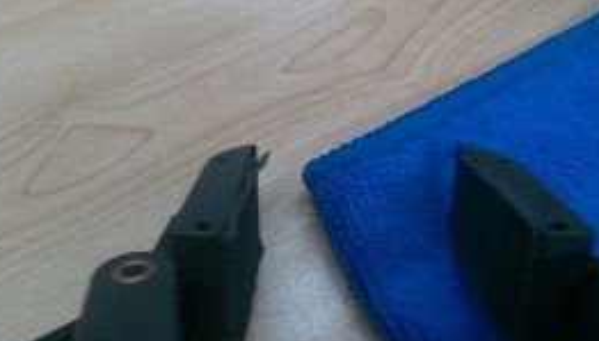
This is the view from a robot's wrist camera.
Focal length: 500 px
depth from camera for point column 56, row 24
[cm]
13.7cm
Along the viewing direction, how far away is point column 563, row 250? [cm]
6.7cm
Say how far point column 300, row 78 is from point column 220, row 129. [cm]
2.6cm
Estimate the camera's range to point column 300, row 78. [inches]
5.2in
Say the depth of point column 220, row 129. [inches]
4.8in
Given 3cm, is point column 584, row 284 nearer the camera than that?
No
